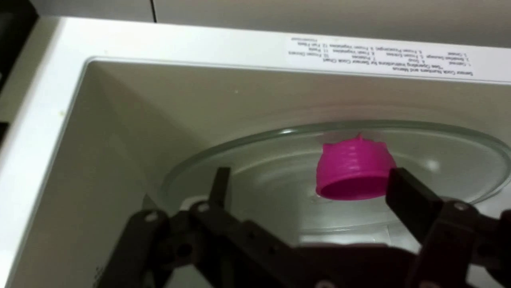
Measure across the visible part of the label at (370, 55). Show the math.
Actual span ≈ 12.2 cm
Opposite edges: (286, 50), (471, 63)
Span in the image = √((471 - 286)² + (63 - 50)²) = 185 px
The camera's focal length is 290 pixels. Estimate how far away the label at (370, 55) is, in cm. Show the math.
Distance = focal length · actual span / span in the image = 290 · 12.2 / 185 = 19.1 cm
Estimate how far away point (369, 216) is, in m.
0.447
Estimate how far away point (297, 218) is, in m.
0.451
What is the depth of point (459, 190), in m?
0.326
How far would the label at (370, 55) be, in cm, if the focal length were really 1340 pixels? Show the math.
Distance = focal length · actual span / span in the image = 1340 · 12.2 / 185 = 88.4 cm
